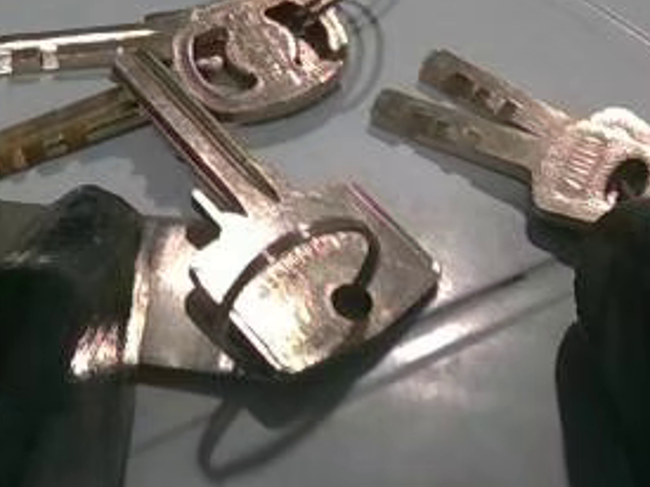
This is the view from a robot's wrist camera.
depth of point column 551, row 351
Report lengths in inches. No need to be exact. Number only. 4
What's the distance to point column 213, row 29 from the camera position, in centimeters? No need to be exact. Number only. 13
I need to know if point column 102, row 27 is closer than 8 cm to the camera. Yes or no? No.
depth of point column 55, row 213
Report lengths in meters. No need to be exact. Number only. 0.11
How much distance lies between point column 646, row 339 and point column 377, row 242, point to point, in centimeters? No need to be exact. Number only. 3
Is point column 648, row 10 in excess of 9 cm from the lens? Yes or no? Yes.
